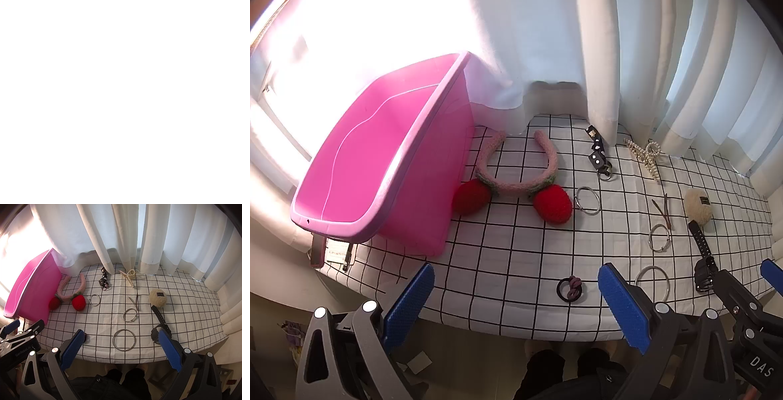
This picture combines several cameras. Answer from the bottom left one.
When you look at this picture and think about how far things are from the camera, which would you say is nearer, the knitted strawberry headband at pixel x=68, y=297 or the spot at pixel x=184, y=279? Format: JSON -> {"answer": "knitted strawberry headband at pixel x=68, y=297"}
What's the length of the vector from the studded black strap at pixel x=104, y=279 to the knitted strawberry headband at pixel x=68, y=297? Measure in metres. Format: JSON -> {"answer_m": 0.165}
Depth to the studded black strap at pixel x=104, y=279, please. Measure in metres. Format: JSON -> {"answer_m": 0.368}
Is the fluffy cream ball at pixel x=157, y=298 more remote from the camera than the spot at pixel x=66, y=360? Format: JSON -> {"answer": true}
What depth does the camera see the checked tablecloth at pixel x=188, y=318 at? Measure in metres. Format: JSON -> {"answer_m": 0.295}
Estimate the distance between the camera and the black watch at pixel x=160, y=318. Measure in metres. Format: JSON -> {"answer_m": 0.294}
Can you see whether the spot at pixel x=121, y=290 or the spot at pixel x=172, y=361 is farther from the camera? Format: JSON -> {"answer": "spot at pixel x=121, y=290"}
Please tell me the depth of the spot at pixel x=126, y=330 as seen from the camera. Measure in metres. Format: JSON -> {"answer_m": 0.292}
